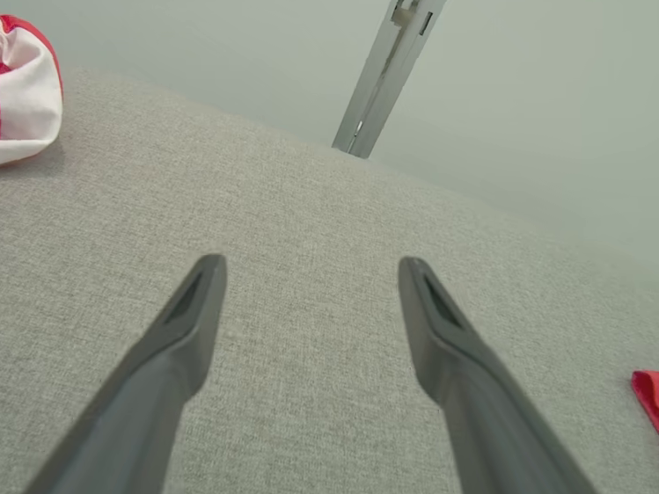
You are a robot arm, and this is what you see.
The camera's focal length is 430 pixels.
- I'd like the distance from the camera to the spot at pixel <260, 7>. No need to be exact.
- 65 cm
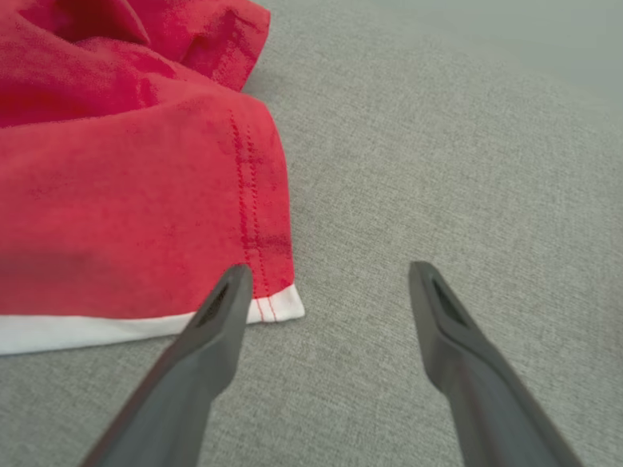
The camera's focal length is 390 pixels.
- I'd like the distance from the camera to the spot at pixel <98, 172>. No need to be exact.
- 12 cm
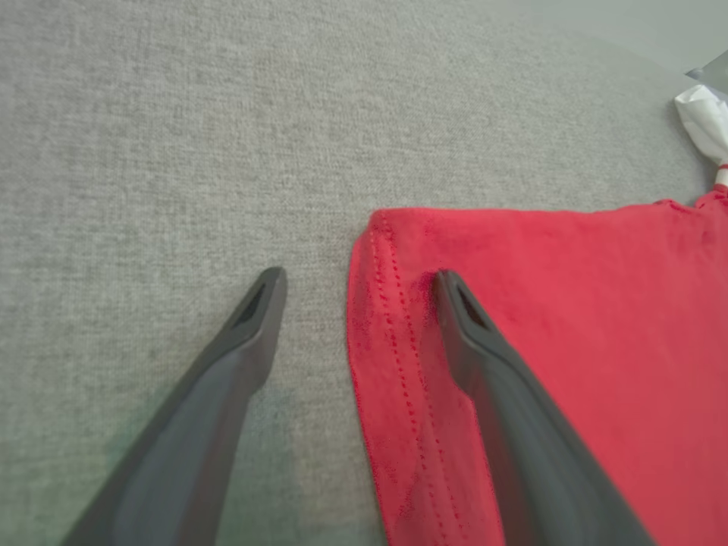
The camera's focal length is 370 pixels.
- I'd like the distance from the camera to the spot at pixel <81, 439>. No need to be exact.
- 7 cm
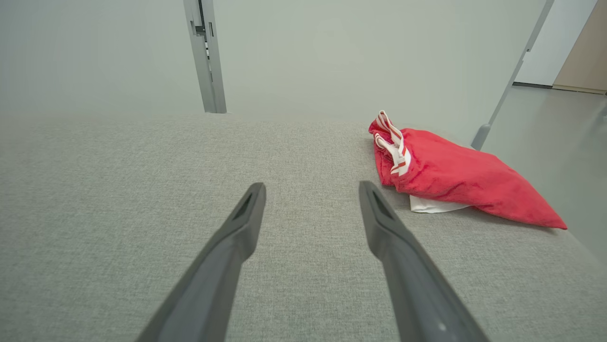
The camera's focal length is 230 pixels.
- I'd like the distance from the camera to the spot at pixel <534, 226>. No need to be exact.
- 25 cm
